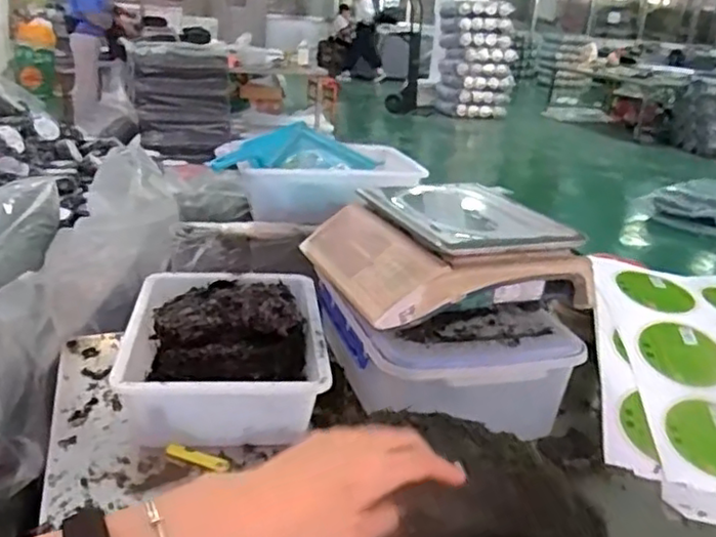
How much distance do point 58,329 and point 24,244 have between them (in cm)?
38.3

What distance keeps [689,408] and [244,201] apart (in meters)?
0.84

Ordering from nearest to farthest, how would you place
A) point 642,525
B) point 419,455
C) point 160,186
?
point 419,455 → point 642,525 → point 160,186

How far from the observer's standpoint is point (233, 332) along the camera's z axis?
2.967ft

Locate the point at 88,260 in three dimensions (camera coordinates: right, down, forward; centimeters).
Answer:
(-43.7, -1.2, 108.2)

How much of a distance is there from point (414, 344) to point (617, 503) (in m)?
0.31

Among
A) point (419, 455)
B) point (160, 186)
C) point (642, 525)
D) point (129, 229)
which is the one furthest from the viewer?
point (160, 186)

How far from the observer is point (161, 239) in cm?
115.8

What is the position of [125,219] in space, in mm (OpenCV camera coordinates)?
(-385, -81, 1107)

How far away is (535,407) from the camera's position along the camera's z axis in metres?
0.92

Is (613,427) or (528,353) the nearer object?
(528,353)

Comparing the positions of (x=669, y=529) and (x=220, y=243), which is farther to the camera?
(x=220, y=243)

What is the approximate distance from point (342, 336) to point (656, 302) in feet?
1.86

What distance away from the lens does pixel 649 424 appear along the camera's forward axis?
95.6 centimetres

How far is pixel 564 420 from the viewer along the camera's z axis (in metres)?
0.98

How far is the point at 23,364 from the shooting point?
1.16 meters

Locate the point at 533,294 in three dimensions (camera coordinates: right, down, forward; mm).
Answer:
(239, 36, 929)

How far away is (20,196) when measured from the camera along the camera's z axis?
1651 mm

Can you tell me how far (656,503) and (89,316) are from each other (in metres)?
0.93

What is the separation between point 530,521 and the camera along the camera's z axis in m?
0.47

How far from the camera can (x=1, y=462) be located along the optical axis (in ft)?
3.61

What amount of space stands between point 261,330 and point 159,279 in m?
0.26
